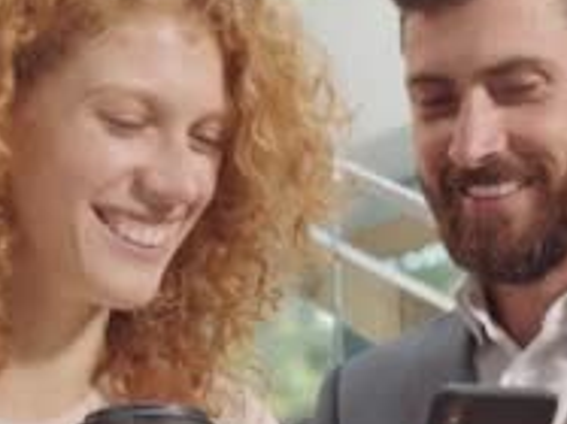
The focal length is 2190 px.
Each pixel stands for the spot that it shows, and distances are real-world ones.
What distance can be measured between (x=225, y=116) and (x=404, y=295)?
186 cm

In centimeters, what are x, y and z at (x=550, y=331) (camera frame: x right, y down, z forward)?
(27, 12, 222)

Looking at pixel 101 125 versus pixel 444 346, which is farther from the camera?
pixel 444 346

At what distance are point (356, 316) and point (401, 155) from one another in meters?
4.32

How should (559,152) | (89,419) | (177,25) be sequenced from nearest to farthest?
(89,419)
(177,25)
(559,152)

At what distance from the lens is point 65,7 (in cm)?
176

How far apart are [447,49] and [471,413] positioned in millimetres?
736

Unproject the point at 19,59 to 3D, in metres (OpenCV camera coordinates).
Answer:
(-0.21, -0.12, 1.77)

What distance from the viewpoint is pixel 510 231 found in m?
2.20

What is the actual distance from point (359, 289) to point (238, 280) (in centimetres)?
183

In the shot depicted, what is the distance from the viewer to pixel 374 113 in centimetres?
817

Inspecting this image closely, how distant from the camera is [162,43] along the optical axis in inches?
68.5

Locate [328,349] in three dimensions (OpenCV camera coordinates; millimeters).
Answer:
(78, 238, 3766)

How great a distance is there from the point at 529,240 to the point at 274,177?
1.39 ft

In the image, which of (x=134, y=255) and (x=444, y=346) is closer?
(x=134, y=255)

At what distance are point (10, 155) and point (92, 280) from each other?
0.13 meters

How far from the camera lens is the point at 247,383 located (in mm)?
1943

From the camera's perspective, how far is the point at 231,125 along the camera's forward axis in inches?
71.7

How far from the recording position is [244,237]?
1.91 m

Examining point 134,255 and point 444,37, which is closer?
point 134,255

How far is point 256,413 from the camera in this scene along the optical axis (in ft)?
6.22

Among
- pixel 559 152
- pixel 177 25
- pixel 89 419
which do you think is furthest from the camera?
pixel 559 152

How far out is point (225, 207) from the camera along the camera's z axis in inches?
74.8
